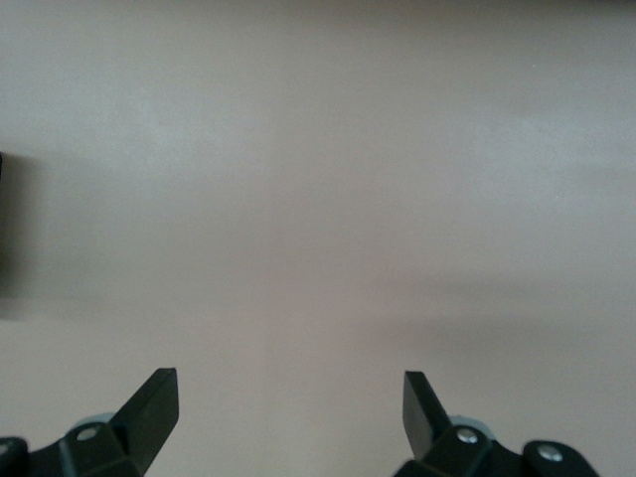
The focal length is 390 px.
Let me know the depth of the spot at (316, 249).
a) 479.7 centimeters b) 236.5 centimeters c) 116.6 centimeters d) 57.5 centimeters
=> d)
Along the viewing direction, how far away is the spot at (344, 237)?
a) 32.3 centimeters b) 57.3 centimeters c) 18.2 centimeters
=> b)
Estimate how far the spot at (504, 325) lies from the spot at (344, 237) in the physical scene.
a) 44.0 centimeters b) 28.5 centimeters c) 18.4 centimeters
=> b)
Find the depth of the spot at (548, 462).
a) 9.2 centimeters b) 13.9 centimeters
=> a)
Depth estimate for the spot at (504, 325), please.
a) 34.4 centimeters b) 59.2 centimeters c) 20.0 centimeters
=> b)
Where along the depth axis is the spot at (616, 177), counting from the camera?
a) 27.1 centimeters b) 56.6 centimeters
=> b)
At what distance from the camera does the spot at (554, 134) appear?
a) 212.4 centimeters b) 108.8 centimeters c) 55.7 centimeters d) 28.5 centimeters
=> c)
